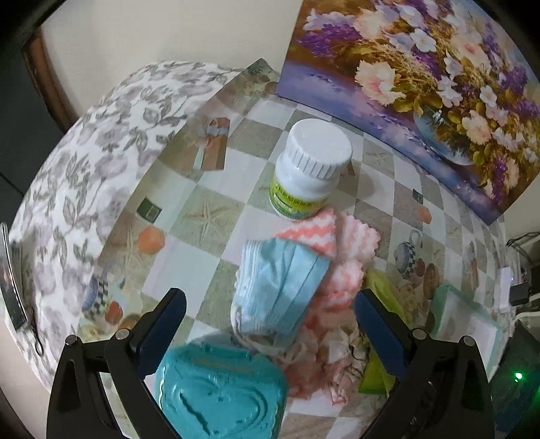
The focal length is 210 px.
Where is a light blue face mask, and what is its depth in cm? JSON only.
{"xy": [280, 284], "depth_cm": 16.5}
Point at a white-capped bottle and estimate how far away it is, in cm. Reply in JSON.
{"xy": [311, 165], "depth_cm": 14.0}
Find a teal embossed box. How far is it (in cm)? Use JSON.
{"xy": [219, 388], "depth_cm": 9.0}
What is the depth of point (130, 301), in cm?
16.7
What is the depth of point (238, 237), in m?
0.21
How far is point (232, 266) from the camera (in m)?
0.20
